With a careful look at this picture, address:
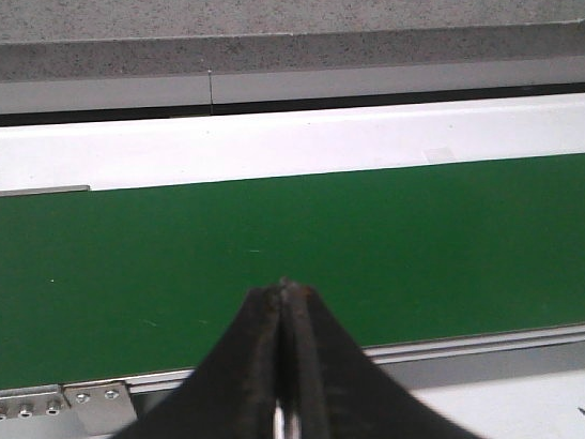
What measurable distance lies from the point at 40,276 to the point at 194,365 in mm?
121

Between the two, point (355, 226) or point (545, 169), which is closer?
point (355, 226)

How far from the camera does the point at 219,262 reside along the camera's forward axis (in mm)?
351

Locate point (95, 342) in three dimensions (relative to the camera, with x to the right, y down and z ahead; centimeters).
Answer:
(-11.6, 7.2, 30.9)

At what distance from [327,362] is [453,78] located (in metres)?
0.55

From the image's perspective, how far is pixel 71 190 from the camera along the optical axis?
38.4 centimetres

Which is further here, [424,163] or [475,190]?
[424,163]

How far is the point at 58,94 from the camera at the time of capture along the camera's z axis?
0.51m

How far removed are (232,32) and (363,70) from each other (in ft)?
0.47

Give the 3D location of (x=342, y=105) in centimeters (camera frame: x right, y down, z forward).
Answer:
(5.6, -12.6, 57.9)

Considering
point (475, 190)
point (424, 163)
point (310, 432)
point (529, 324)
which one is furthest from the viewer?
point (424, 163)

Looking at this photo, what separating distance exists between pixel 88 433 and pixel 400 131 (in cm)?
39.6

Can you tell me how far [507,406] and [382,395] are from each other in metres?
0.34

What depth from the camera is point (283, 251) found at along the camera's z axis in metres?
0.36

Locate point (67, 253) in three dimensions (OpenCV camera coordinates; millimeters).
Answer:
(-150, 23, 350)

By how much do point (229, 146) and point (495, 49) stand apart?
294mm

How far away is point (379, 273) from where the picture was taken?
0.35 m

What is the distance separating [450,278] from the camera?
0.35 metres

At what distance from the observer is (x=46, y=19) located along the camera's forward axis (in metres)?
0.48

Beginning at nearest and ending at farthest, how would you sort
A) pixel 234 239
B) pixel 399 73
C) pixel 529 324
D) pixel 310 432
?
pixel 310 432, pixel 529 324, pixel 234 239, pixel 399 73

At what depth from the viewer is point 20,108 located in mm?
517

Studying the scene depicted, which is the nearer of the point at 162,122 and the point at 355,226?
the point at 355,226

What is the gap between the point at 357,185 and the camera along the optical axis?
403 millimetres
